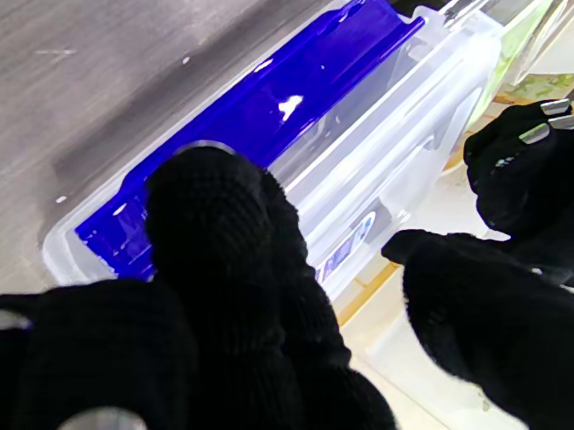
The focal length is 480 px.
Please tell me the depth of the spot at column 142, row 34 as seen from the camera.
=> ~0.147 m.
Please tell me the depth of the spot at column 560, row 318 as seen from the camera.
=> ~0.076 m.
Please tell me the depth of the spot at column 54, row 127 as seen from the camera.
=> ~0.140 m.
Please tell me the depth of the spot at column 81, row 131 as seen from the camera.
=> ~0.151 m.
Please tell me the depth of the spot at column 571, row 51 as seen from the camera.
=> ~0.762 m.
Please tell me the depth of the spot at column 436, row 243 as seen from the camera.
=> ~0.096 m.
